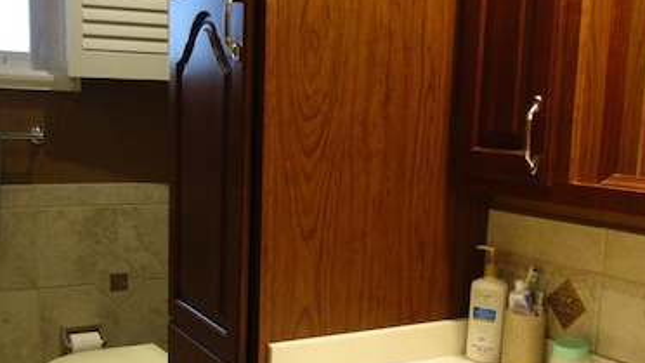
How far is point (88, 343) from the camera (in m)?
2.85
